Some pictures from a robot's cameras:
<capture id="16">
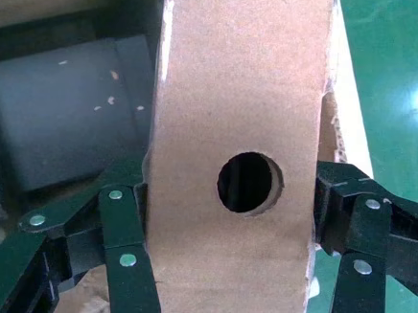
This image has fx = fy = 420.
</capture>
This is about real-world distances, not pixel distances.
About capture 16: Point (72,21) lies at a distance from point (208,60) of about 46 centimetres.
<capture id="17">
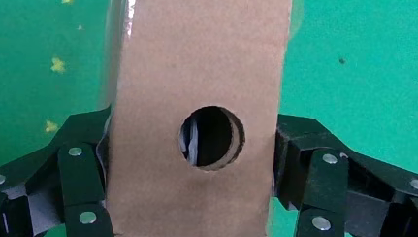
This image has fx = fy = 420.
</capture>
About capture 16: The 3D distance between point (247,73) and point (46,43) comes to 47 centimetres.
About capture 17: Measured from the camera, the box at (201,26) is 12 centimetres away.
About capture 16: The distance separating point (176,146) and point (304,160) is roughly 4 centimetres.
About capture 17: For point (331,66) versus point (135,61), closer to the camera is point (135,61).
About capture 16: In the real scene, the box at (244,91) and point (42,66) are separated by 45 centimetres, point to point.
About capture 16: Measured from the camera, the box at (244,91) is 12 centimetres away.
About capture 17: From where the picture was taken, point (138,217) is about 13 centimetres away.
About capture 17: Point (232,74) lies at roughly 13 centimetres from the camera.
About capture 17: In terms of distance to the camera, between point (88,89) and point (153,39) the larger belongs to point (88,89).
